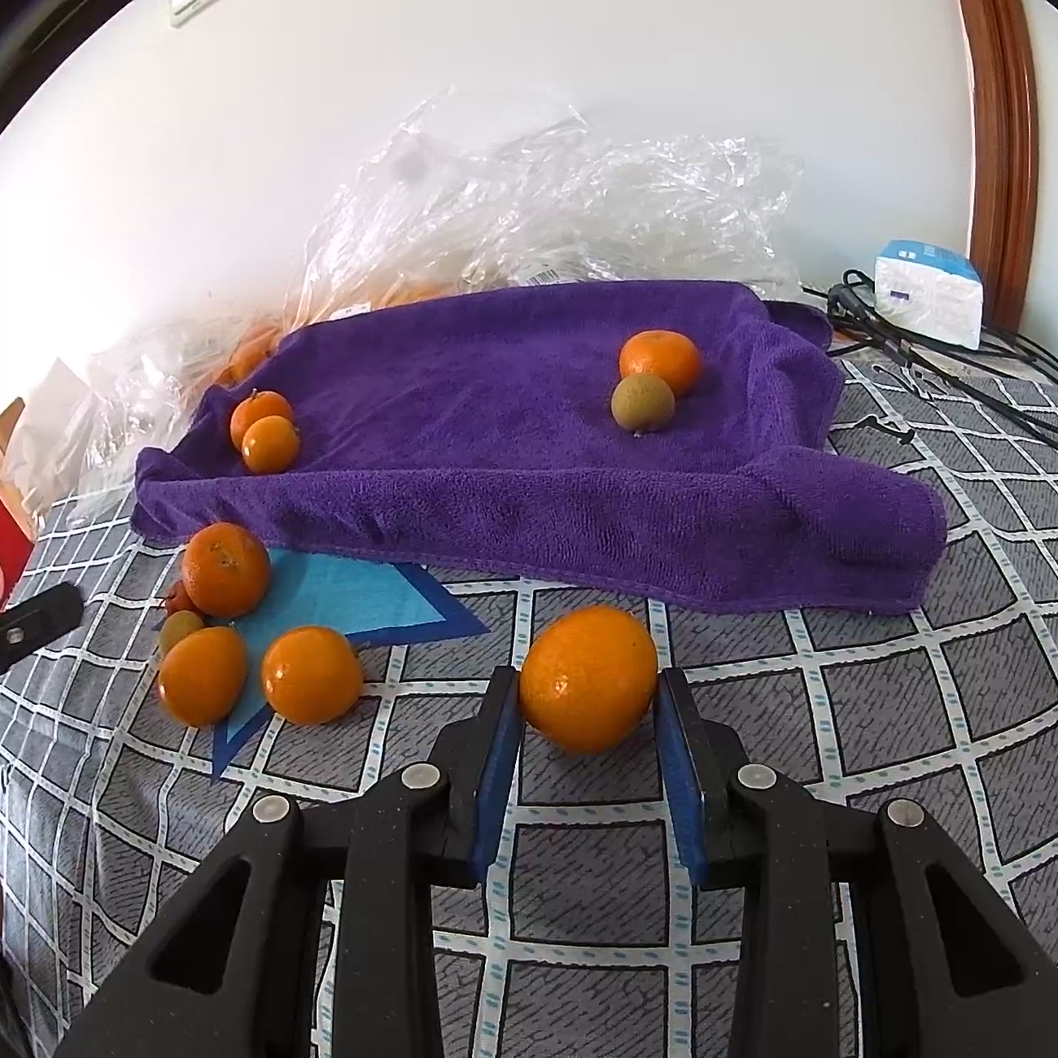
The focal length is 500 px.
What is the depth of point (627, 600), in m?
0.16
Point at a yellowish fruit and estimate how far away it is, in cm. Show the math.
Location: (644, 398)
Edges: (610, 403), (675, 403)
Apparent span = 675 - 610 = 65 px
True span ~ 2.8 cm
Distance = focal length * true span / apparent span = 500 * 2.8 / 65 = 21.5 cm
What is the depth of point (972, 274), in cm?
24.8
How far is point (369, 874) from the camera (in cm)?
5.2
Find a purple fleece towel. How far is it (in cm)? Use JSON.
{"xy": [463, 439], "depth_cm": 23.0}
